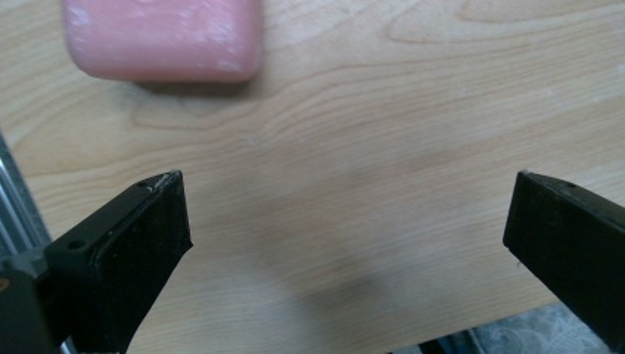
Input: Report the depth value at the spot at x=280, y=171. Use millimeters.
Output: Around 123 mm.
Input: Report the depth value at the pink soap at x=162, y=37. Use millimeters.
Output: Around 85 mm.
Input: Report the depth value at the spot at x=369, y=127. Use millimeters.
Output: Around 122 mm.
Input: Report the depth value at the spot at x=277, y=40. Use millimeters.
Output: Around 115 mm.
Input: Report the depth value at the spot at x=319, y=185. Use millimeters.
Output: Around 125 mm.
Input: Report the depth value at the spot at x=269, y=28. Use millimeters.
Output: Around 114 mm.
